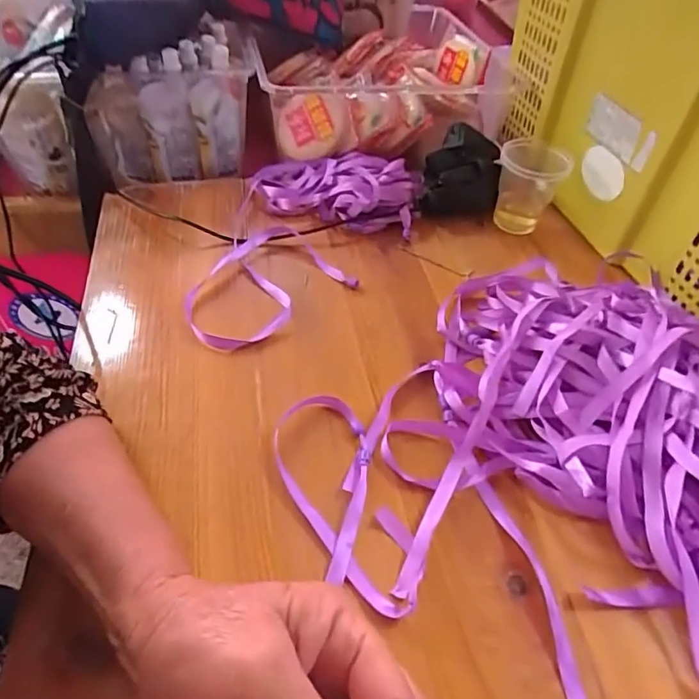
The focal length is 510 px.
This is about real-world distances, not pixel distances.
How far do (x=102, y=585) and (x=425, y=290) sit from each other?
33.0 cm

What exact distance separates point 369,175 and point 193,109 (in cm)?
21.8

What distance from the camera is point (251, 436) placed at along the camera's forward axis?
34.7 centimetres

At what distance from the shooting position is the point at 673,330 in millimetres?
348

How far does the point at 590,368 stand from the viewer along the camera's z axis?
14.28 inches

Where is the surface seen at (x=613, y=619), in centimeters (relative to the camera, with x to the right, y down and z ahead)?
(14.9, 15.2, 28.5)

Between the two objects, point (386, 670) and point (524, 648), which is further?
point (524, 648)

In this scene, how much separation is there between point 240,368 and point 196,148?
1.115ft

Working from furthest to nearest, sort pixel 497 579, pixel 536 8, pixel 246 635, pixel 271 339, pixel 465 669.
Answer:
pixel 536 8 → pixel 271 339 → pixel 497 579 → pixel 465 669 → pixel 246 635

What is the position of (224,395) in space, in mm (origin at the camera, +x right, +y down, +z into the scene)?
(-92, 34, 374)

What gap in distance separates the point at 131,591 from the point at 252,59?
0.54 m

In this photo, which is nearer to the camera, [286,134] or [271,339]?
[271,339]

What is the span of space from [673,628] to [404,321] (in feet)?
0.89

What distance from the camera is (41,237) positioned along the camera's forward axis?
56.9 centimetres

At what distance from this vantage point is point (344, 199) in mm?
512

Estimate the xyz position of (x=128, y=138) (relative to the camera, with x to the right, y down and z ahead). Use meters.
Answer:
(-0.251, -0.239, 0.572)

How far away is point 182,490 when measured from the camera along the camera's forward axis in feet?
1.07

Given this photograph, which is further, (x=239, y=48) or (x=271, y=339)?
(x=239, y=48)

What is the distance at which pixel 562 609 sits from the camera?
0.29 meters

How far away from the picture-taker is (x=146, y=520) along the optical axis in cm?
24.8

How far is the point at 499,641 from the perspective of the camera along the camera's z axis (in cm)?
26.9

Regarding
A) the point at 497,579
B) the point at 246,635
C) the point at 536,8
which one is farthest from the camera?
the point at 536,8

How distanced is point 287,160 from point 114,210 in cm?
19.6
